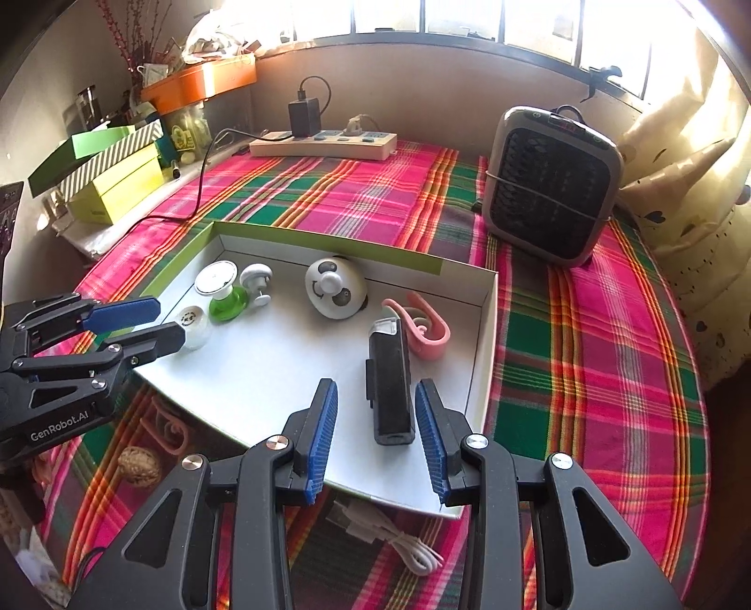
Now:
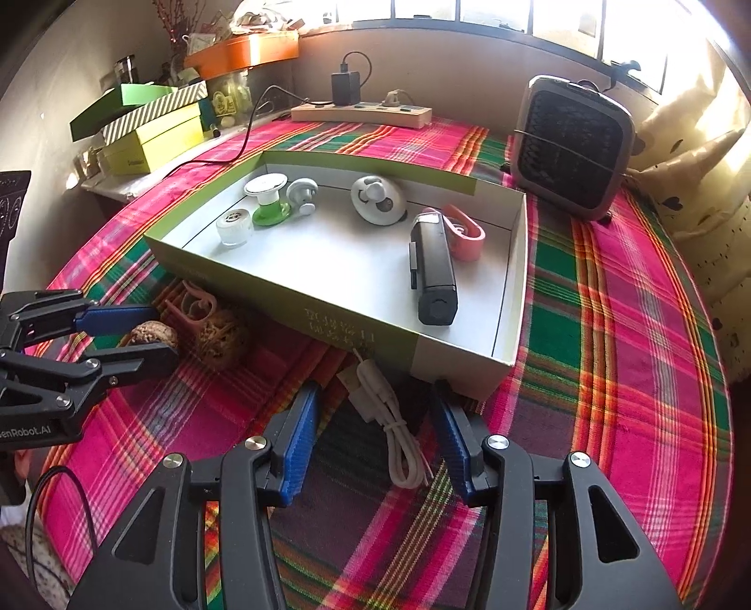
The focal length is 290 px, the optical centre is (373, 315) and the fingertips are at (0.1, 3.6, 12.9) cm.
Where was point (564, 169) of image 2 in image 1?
[541, 218]
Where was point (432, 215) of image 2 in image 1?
[390, 322]
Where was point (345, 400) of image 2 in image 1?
[319, 520]
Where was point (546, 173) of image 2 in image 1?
[521, 223]
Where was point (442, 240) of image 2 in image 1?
[400, 361]
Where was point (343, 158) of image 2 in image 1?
[295, 234]
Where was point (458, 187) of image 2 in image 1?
[422, 266]
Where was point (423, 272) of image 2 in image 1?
[378, 405]
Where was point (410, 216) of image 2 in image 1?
[371, 304]
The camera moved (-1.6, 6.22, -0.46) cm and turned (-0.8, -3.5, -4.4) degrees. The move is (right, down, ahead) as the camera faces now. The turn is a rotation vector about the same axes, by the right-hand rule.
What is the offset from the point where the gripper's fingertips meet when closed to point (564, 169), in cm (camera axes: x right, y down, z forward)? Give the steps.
In image 1: (541, 218)
Lens distortion: too large to triangulate
Estimated depth ≈ 20.2 cm
Right of the camera ≈ 17.9 cm
Down from the camera ≈ -13.7 cm
From the fingertips = (right, down, depth) − fingertips = (17.9, -13.7, 20.2) − (0.1, 3.6, 12.9) = (17.8, -17.3, 7.3) cm
Between the fingers? no
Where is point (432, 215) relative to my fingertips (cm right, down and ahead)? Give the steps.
In image 1: (390, 322)
Lens distortion: small
Without the rotation = (390, 322) rotated by (0.8, 3.5, 4.4) degrees = (407, 320)
Parallax in y = 320 − 215 = 105 px
Pixels from centre = 320 − 315 = 5 px
Depth = (focal length × move down − pixels from centre × move ahead) / parallax = (290 × 6.22 − 5 × (-0.46)) / 105 = (1803.8 − (-2.3)) / 105 = 1806.1 / 105 = 17.2 cm
Right of the camera ≈ 3.7 cm
Down from the camera ≈ -6.2 cm
From the fingertips = (right, down, depth) − fingertips = (3.7, -6.2, 17.2) − (0.1, 3.6, 12.9) = (3.6, -9.8, 4.3) cm
Between the fingers? no
